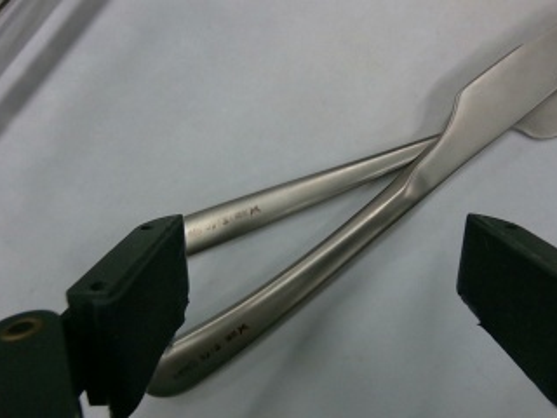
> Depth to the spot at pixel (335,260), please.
126 mm
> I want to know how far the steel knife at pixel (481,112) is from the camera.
126 mm
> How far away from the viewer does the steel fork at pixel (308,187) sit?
129 mm
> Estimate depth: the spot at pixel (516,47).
132 mm
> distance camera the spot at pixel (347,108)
131 mm
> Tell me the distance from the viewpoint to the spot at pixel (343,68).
132 mm
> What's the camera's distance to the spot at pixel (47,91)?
133 mm
